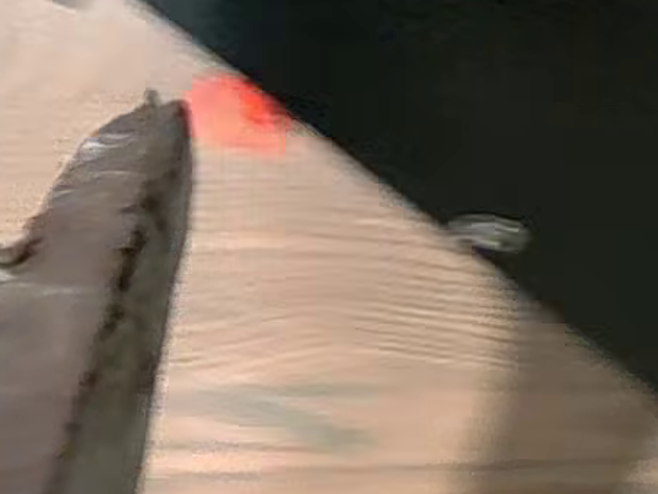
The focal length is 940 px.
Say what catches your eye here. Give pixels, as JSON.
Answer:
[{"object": "case", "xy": [597, 95]}, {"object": "knob", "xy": [233, 111]}]

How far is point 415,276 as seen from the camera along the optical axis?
0.38 meters

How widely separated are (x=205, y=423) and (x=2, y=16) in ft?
0.65

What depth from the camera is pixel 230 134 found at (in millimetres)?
345

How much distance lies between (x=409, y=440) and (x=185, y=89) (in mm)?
196

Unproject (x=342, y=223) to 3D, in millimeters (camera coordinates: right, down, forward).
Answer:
(6, -9, 366)

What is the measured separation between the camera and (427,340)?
399 mm

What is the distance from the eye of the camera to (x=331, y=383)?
414mm

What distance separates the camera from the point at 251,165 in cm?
35.2

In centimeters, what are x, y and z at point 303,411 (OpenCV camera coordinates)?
(-1.1, 7.3, 42.3)

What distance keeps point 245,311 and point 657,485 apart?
21.9 cm

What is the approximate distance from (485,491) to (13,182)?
25.6cm

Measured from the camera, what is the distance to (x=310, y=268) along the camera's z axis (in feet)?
1.24

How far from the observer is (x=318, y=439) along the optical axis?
0.43 m

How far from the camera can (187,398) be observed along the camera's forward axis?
1.379 ft
